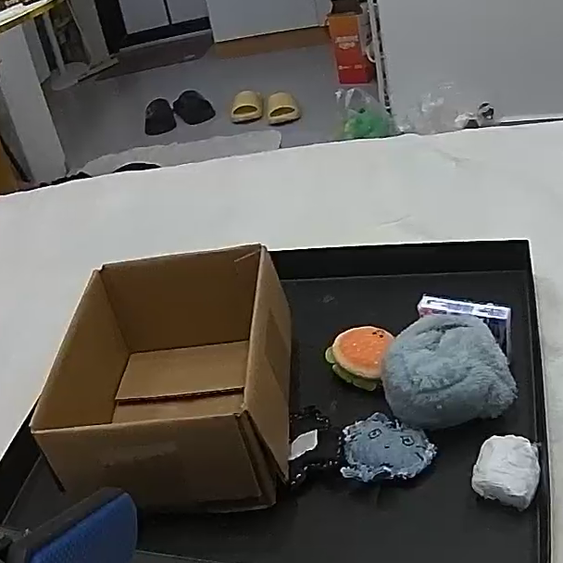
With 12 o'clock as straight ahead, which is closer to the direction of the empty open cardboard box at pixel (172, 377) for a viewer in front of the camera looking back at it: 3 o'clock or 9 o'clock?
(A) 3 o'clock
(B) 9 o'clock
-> A
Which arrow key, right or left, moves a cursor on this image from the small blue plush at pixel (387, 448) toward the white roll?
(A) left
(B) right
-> B
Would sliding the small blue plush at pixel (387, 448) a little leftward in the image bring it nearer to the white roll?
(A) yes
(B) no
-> B
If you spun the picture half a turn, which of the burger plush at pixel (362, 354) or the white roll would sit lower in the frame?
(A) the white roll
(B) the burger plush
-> B
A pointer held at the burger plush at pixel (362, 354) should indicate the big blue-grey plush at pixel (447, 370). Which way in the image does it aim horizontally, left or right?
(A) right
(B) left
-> A
